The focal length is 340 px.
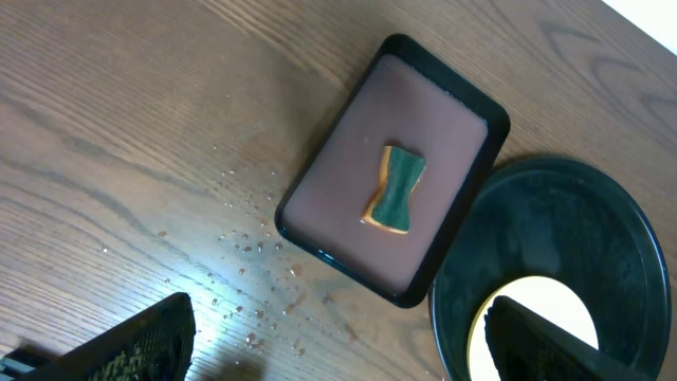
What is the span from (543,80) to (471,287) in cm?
30.8

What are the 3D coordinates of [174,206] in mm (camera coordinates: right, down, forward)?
(-176, 17, 361)

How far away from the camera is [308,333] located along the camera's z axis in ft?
1.25

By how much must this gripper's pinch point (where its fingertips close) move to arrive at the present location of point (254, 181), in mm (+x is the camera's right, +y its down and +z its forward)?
(-95, -44, 287)

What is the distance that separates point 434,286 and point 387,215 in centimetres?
10.6

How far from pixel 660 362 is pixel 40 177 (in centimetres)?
77.9

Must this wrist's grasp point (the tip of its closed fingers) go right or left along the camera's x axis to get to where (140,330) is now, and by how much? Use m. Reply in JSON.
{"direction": "left", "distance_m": 0.041}

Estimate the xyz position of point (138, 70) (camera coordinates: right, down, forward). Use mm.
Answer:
(-217, -129, 365)

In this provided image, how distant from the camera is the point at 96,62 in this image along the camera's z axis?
14.04 inches

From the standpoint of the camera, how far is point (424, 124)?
1.416 ft

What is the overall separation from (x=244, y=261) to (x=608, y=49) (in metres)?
0.60

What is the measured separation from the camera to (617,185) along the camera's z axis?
0.48 metres

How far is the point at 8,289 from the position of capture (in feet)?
1.06

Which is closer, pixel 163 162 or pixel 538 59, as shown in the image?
pixel 163 162

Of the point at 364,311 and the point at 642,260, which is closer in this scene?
the point at 364,311

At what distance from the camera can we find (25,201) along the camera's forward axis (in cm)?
33.2

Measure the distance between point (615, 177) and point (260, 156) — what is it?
50.3cm

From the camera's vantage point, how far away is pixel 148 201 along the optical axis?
1.168ft

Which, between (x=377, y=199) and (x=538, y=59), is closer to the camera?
(x=377, y=199)

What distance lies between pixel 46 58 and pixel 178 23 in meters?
0.13

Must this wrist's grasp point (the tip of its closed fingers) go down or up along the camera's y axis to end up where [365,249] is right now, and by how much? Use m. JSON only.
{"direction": "down", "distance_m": 0.034}

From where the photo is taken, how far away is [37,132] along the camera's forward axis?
0.34m

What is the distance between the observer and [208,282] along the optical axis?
36.2 cm

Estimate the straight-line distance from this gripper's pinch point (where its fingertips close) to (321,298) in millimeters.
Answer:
305

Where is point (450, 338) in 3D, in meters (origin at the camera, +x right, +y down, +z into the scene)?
(0.131, 0.176, 0.409)
